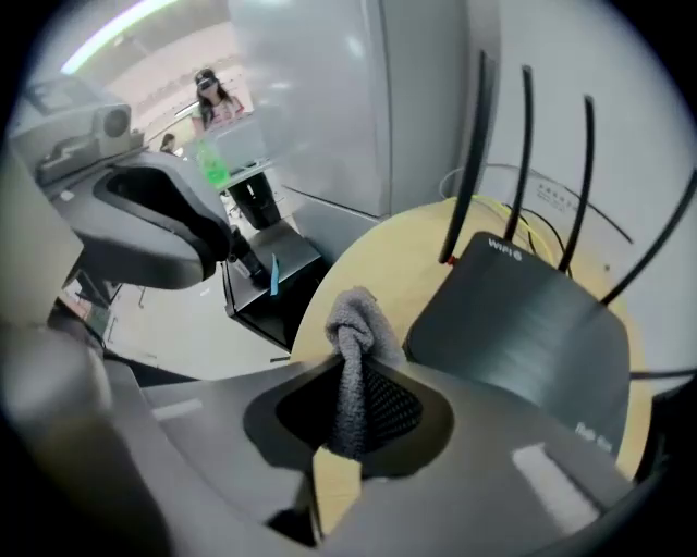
Question: How far does the grey cloth near (351, 348) lie from the point of view of this shot (millimetres)? Just the number.
Answer: 103

Question: Which lies at the greater depth: the spot at pixel (441, 235) or the spot at pixel (351, 138)?
Answer: spot at pixel (351, 138)

Question: depth of the spot at pixel (387, 153)
[millimetres] Just the number.
Answer: 241

Question: Which one is farther, camera-wise: the spot at pixel (237, 247) or the spot at pixel (362, 361)?
Answer: spot at pixel (237, 247)

Question: How much is the distance from the grey cloth near (351, 348) to the spot at pixel (351, 138) (millimetres)? Just the number.
Answer: 318

